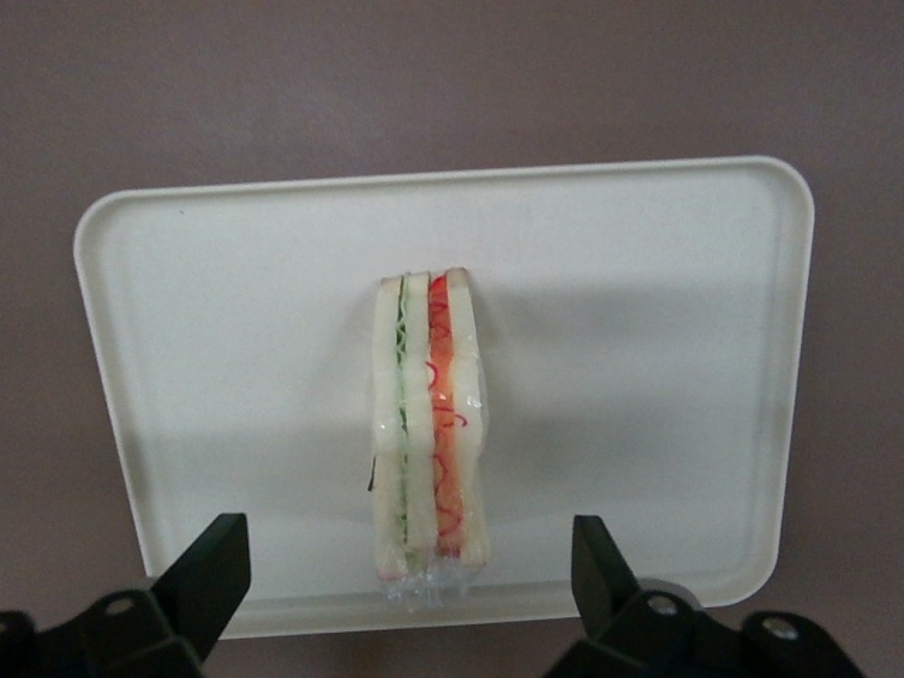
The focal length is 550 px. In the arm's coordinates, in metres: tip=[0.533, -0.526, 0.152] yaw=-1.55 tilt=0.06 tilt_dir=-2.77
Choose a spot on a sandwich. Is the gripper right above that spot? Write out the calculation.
Sandwich: pixel (428, 431)
Spot straight below the gripper: (422, 429)
Error right in the image ≈ 0.002 m
Error up in the image ≈ -0.001 m
Image right, in the arm's axes = (cos(yaw), sin(yaw)) = (cos(-1.55), sin(-1.55)) = (0.021, -1.000)
Image up, in the arm's axes = (-sin(yaw), cos(yaw)) = (1.000, 0.021)
Move = error right × image right + error up × image up = 0.002 × (0.021, -1.000) + (-0.001) × (1.000, 0.021) = (-0.001, -0.002) m
Target = tip + move = (0.533, -0.526) + (-0.001, -0.002) = (0.532, -0.528) m
Length of the move = √((-0.001)² + (-0.002)²) = 0.002 m
Lined up (within 0.02 m)? 0.002 < 0.02, so yes
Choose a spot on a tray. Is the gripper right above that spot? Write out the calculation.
Tray: pixel (636, 367)
Spot straight below the gripper: (422, 429)
Error right in the image ≈ 0.118 m
Error up in the image ≈ 0.006 m
Image right, in the arm's axes = (cos(yaw), sin(yaw)) = (cos(-1.55), sin(-1.55)) = (0.021, -1.000)
Image up, in the arm's axes = (-sin(yaw), cos(yaw)) = (1.000, 0.021)
Move = error right × image right + error up × image up = 0.118 × (0.021, -1.000) + 0.006 × (1.000, 0.021) = (0.008, -0.118) m
Target = tip + move = (0.533, -0.526) + (0.008, -0.118) = (0.541, -0.644) m
Length of the move = √(0.008² + (-0.118)²) = 0.118 m
Lined up (within 0.02 m)? 0.118 ≥ 0.02, so no
